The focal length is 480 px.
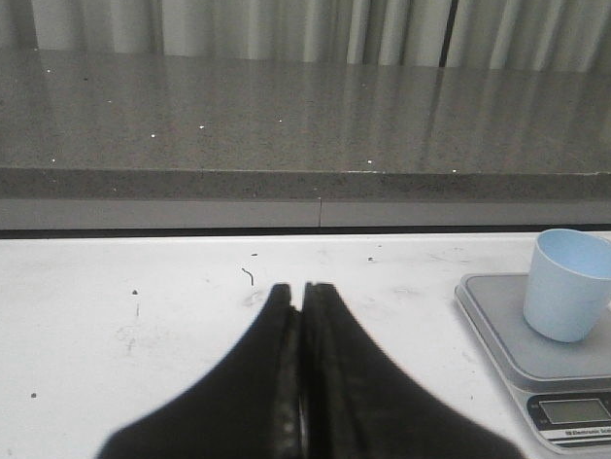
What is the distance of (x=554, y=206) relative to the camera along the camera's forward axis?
2.190ft

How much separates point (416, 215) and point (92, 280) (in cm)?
41.0

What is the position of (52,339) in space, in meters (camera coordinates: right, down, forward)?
(-0.237, 0.103, 0.457)

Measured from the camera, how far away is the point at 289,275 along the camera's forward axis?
56.4 cm

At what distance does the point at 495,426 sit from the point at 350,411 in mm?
396

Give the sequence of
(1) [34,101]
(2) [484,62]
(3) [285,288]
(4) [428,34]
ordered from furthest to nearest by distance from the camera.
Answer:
(2) [484,62], (4) [428,34], (1) [34,101], (3) [285,288]

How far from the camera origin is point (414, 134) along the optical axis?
729mm

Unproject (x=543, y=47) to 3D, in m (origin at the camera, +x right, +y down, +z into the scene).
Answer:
(0.552, -0.423, 1.097)

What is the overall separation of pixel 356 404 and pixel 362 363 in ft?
0.042

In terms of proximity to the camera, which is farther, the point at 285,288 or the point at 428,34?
the point at 428,34

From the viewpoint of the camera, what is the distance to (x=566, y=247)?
0.446 m

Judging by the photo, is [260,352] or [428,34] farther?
[428,34]

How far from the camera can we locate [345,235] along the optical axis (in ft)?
2.122

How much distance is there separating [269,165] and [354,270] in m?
0.169

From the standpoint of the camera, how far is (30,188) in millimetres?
564

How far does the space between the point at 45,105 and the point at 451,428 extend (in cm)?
81.6

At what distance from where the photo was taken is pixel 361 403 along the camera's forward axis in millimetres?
68

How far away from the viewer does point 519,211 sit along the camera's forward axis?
2.183ft

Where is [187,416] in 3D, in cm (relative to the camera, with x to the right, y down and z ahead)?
(-1.5, 2.4, 6.3)

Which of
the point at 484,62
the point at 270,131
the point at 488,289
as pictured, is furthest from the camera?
the point at 484,62

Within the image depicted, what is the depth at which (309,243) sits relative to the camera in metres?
0.625

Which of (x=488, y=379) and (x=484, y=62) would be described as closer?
(x=488, y=379)

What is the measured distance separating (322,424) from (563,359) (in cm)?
42.3
